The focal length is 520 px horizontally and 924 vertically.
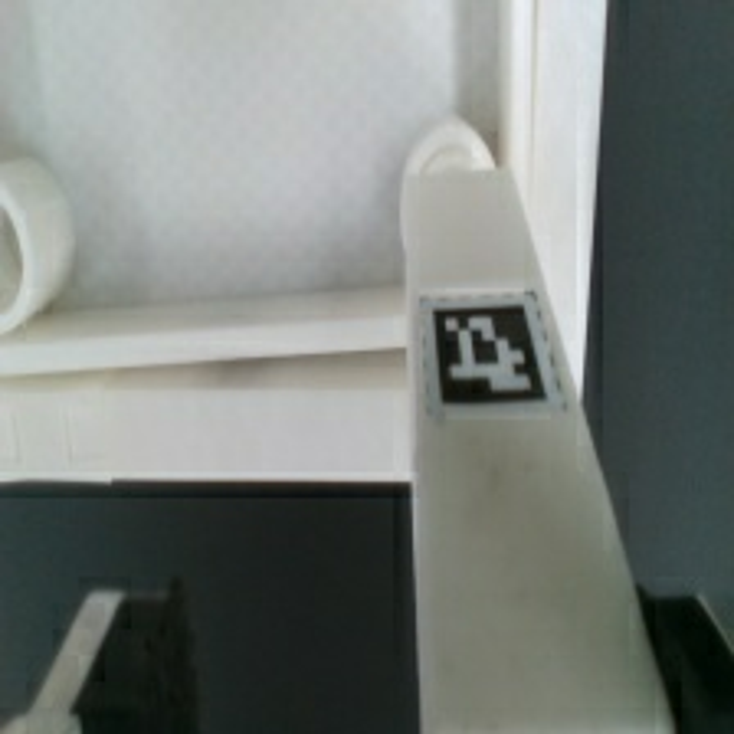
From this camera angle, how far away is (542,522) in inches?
2.87

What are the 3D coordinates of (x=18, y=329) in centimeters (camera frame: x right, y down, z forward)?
(-13.4, -0.7, 19.6)

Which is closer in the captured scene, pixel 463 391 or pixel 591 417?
pixel 463 391

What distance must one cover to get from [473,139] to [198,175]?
106 millimetres

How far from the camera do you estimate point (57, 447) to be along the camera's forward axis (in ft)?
0.654

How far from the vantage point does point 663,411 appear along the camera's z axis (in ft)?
0.692

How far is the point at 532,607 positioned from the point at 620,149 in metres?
0.159

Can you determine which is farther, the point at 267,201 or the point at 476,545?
the point at 267,201

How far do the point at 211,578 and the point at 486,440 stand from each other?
0.186 metres

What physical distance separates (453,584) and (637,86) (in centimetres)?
16.5

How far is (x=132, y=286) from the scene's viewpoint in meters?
0.213

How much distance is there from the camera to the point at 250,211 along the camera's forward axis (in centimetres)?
20.4

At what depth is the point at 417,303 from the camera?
0.386ft

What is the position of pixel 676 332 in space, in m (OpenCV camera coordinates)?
(0.120, -0.006, 0.205)

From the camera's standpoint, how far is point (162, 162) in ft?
0.666

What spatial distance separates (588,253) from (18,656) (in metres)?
0.279

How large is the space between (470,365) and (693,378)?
0.149 metres

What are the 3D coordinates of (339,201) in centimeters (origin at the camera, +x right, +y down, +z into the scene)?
(-1.3, -3.5, 20.1)

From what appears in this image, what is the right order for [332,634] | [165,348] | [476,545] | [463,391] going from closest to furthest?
[476,545]
[463,391]
[165,348]
[332,634]

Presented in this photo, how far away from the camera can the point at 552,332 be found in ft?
0.359

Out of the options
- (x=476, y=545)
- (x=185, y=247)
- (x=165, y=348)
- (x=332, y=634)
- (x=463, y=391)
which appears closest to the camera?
(x=476, y=545)

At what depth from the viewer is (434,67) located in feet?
0.624

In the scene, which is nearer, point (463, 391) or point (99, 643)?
point (99, 643)
